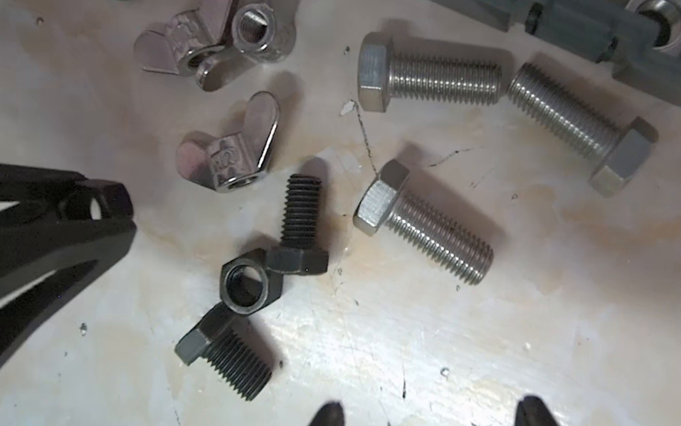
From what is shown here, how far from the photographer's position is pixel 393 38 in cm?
16.9

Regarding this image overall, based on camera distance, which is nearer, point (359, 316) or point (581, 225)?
point (581, 225)

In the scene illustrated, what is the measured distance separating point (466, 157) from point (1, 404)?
22.7 cm

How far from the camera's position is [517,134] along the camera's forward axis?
0.169m

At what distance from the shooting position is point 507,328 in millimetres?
176

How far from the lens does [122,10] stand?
0.220 meters

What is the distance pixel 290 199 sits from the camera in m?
0.187

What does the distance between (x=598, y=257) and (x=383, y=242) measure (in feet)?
0.267

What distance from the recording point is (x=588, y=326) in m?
0.167

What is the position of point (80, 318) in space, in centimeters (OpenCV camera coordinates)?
(-10.7, 4.0, 23.6)

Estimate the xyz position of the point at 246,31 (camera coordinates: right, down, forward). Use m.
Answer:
(-0.034, -0.065, 0.187)

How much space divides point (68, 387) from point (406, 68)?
19.3cm

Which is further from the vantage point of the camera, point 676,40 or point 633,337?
point 633,337

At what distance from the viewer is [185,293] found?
0.717 feet

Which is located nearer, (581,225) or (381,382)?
(581,225)

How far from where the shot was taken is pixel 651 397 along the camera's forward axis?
161mm

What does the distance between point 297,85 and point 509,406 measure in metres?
0.142

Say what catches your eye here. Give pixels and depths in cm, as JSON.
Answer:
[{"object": "loose hex nut", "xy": [246, 284], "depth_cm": 20.7}]
